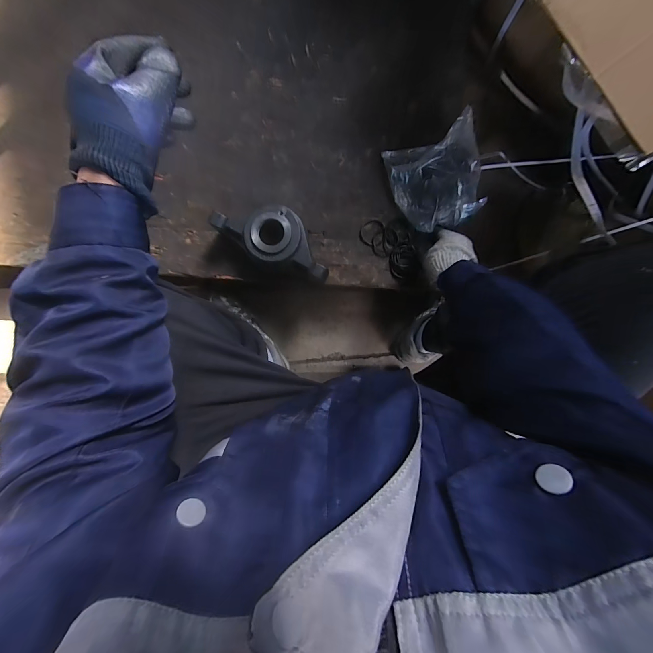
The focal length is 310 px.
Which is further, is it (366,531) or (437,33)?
(437,33)

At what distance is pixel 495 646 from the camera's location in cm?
12.5

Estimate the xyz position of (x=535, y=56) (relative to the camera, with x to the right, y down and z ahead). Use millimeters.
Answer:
(448, -579, 676)

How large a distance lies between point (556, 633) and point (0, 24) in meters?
1.193

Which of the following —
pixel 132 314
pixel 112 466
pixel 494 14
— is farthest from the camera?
pixel 494 14

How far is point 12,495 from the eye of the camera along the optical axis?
0.668ft

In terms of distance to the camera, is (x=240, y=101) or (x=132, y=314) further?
(x=240, y=101)

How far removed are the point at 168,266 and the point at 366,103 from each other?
53.3 centimetres

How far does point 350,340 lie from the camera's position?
77.9 cm

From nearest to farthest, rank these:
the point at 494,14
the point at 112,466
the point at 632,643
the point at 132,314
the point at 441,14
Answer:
the point at 632,643, the point at 112,466, the point at 132,314, the point at 441,14, the point at 494,14

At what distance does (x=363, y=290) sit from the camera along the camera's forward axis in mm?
756

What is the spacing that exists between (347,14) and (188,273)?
0.628 meters

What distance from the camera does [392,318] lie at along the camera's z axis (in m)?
0.769

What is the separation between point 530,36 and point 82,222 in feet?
2.989

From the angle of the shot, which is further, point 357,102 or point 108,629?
point 357,102

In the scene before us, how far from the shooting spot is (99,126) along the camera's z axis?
24.3 cm

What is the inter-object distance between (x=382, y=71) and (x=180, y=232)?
52.9cm

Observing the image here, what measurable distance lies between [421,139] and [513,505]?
29.57 inches

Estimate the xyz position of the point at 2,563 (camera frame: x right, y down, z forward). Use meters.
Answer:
(-0.173, 0.126, 0.168)

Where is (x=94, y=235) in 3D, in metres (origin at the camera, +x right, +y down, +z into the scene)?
(-0.176, -0.069, 0.239)

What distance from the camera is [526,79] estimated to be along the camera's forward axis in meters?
0.717

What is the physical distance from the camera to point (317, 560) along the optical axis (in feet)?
0.499

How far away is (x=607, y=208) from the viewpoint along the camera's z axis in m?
0.711
